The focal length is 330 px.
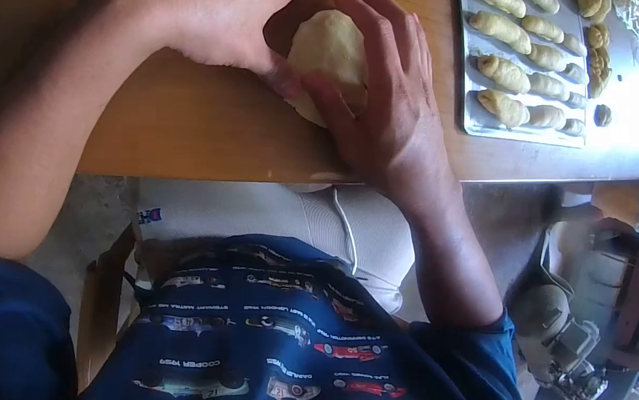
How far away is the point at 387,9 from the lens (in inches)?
7.96

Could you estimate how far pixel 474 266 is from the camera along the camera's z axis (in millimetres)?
294

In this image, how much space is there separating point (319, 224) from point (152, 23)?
0.405 metres

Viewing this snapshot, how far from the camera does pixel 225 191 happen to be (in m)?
0.468

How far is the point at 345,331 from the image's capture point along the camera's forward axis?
333 mm

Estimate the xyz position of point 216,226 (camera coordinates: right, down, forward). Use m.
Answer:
(-0.141, 0.038, 0.433)

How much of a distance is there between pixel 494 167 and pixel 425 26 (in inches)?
7.16

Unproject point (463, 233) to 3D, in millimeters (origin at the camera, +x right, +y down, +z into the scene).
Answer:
(125, 31, 263)

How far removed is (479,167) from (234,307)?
0.291 m

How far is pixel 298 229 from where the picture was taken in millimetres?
483

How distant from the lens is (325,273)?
0.352 m

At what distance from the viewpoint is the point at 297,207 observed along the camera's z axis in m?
0.500

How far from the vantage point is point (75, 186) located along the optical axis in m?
0.891

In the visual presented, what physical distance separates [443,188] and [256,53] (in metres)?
0.167

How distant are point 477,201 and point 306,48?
138.6 cm

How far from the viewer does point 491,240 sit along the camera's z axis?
1.517 meters

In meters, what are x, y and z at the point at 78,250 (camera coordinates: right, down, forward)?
(-0.845, 0.213, 0.924)

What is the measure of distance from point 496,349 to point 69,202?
121.7 centimetres
